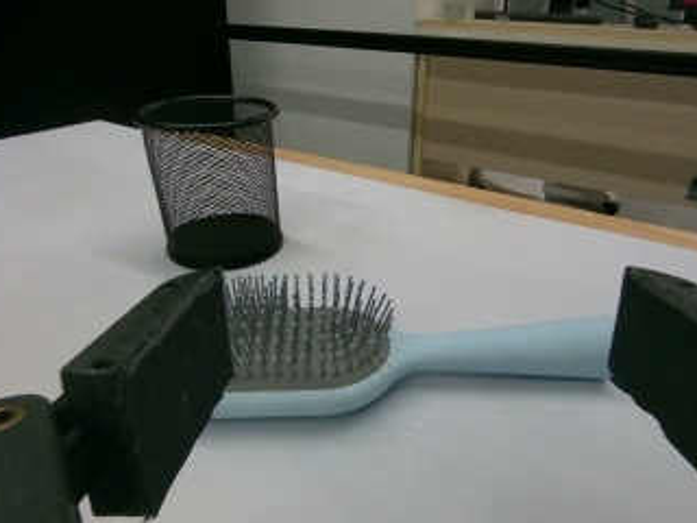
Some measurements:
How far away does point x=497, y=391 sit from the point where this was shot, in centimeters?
22.3
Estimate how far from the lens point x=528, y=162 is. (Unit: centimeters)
140.0
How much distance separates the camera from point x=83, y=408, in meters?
0.064
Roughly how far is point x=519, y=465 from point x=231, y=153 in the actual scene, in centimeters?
22.8
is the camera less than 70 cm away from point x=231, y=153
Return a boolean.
true
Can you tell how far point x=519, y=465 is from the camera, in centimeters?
18.7
